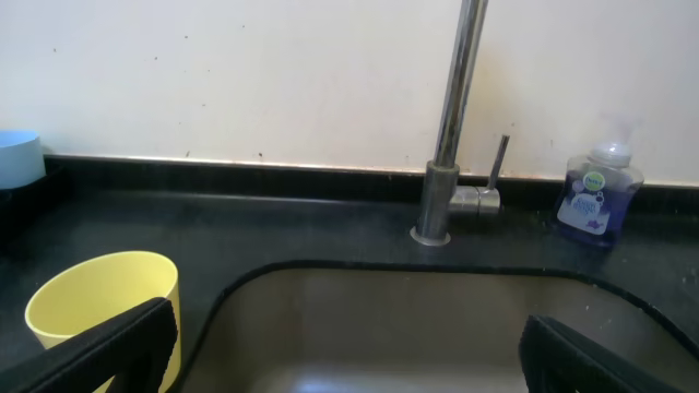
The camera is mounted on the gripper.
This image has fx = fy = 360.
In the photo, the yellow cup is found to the left of the gripper.
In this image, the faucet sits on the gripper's right.
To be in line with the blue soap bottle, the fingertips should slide 29.7 cm to the right.
